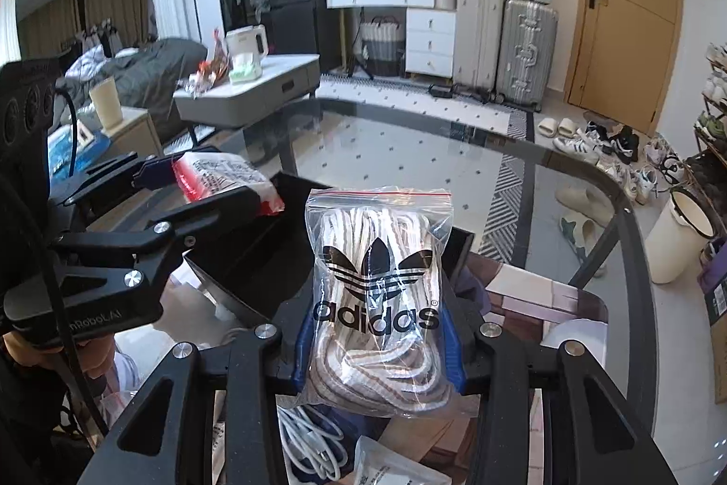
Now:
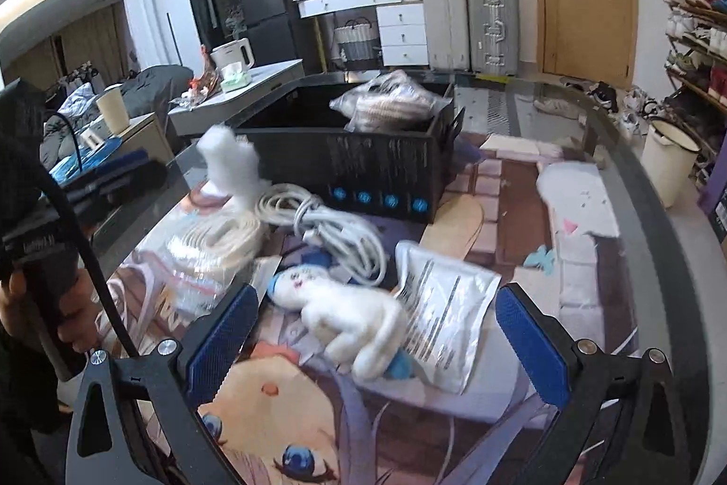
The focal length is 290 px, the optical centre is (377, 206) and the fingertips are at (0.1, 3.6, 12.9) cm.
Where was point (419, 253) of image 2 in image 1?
[377, 459]
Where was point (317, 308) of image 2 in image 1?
out of view
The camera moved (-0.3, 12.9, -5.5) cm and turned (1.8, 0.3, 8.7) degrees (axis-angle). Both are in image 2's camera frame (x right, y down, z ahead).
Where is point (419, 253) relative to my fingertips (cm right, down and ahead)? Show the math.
Match in image 1: (377, 459)
Lens distortion: too large to triangulate
Estimated depth ≈ 18.0 cm
Right of the camera = (x - centre x) * depth / focal length = (419 - 377) * 18.0 / 290 = 2.6 cm
Down from the camera = (y - centre y) * depth / focal length = (253 - 206) * 18.0 / 290 = 2.9 cm
From the fingertips = (right, down, depth) - fingertips = (2.6, 2.9, 18.0) - (0.1, 3.6, 12.9) = (2.5, -0.7, 5.1) cm
Would closing now pinch that exact spot? no
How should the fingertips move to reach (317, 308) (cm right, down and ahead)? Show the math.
Match in image 1: out of view, so can't triangulate
Estimated depth ≈ 13.2 cm
Right of the camera ≈ -2.9 cm
Down from the camera ≈ 5.0 cm
From the fingertips = (right, down, depth) - fingertips = (-2.9, 5.0, 13.2) - (0.1, 3.6, 12.9) = (-3.0, 1.4, 0.3) cm
Would closing now pinch that exact spot? maybe
